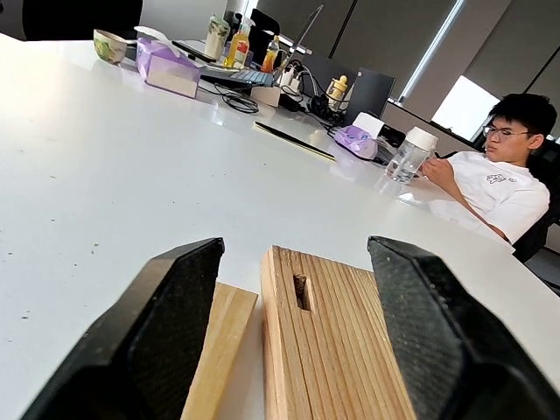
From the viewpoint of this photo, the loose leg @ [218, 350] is 14 centimetres away.
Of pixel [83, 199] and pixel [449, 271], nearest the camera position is pixel [449, 271].
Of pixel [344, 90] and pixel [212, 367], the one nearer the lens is pixel [212, 367].
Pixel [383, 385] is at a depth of 15 centimetres.
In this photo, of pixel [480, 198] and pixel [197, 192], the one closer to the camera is pixel [197, 192].
